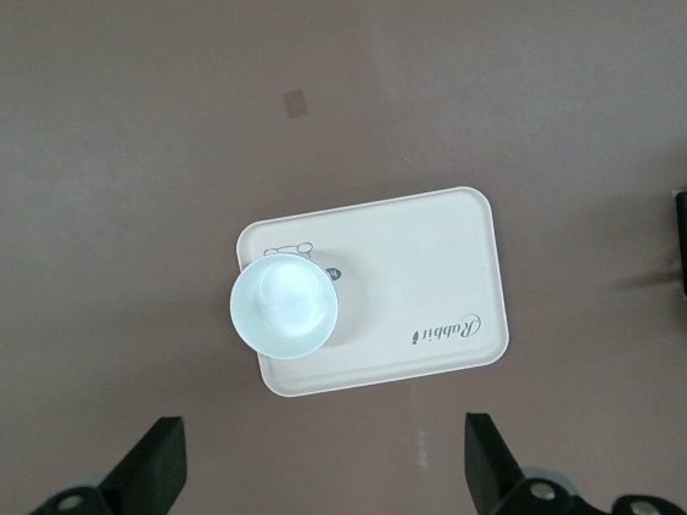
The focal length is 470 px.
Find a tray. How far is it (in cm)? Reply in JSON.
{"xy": [411, 263], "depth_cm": 57.1}
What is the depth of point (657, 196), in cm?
56.2
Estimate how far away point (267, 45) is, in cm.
54.4
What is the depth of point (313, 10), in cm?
54.0
